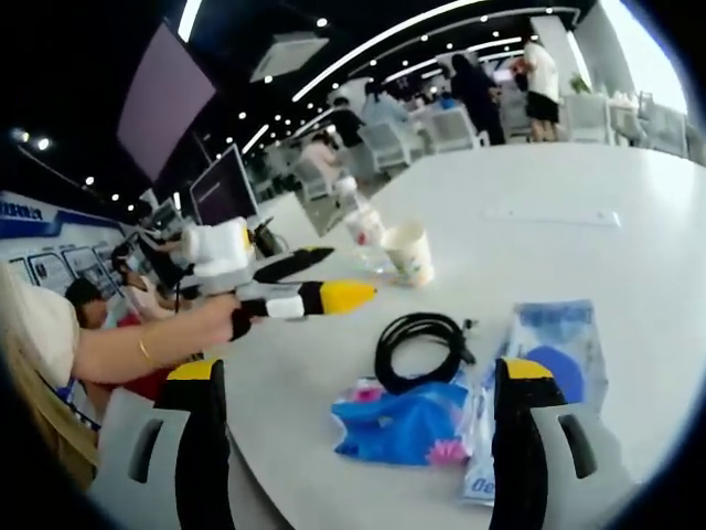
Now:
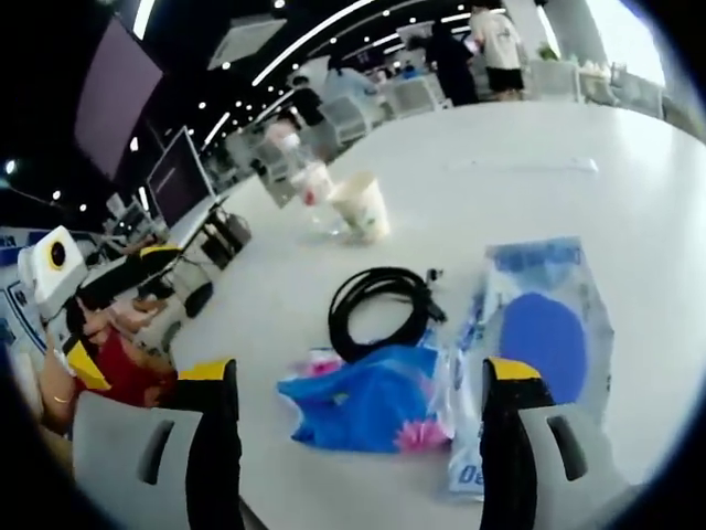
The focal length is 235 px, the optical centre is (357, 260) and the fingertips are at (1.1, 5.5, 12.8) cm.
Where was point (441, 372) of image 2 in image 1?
[469, 405]
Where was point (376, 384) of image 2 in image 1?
[417, 412]
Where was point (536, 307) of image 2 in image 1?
[548, 357]
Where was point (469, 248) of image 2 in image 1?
[499, 299]
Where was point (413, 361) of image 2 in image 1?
[447, 395]
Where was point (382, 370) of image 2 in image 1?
[422, 401]
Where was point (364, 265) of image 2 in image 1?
[409, 308]
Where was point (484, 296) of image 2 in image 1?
[508, 346]
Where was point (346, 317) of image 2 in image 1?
[390, 352]
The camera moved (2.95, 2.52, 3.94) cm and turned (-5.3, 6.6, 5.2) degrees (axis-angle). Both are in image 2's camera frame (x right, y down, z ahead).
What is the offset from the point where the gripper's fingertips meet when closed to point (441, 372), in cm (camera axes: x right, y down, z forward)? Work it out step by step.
Match in image 1: (469, 405)
Lens distortion: too large to triangulate
Depth ≈ 12.4 cm
Right of the camera ≈ 5.1 cm
Down from the camera ≈ 6.7 cm
Offset = (right, down, depth) − fingertips = (5.1, 6.7, 12.4) − (1.1, 5.5, 12.8) = (4.0, 1.2, -0.4) cm
Is that point where the fingertips would close? maybe
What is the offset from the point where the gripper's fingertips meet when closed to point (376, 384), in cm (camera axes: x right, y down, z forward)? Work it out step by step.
Match in image 1: (417, 412)
Lens distortion: too large to triangulate
Depth ≈ 13.9 cm
Right of the camera ≈ 1.3 cm
Down from the camera ≈ 8.2 cm
Offset = (right, down, depth) − fingertips = (1.3, 8.2, 13.9) − (1.1, 5.5, 12.8) = (0.2, 2.7, 1.1) cm
Is that point where the fingertips would close? no
